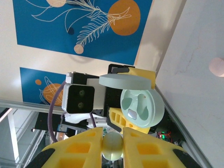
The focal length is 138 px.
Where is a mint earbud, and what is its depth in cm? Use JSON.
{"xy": [113, 145], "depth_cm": 8.4}
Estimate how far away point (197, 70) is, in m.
0.458
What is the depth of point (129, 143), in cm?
6.9
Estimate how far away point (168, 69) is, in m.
0.648
